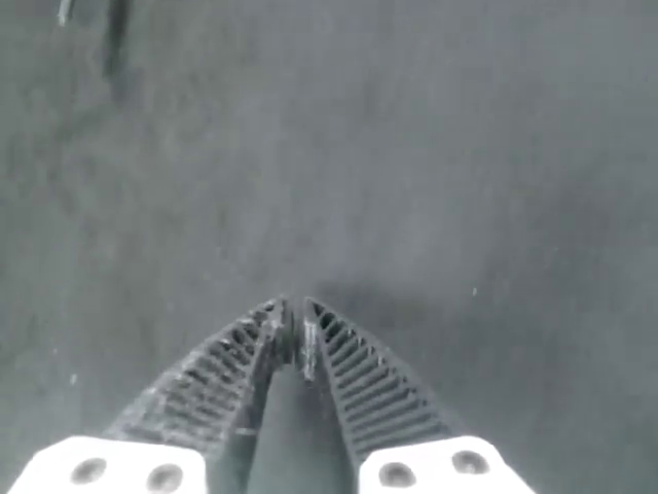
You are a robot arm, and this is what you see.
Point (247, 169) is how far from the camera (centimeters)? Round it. around 14 centimeters
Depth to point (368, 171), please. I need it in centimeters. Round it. around 15 centimeters
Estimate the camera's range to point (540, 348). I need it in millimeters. around 153 millimeters
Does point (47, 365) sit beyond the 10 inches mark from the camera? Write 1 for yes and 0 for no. 0
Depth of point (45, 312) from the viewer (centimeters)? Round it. around 13 centimeters
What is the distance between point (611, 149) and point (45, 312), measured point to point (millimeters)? around 185 millimeters
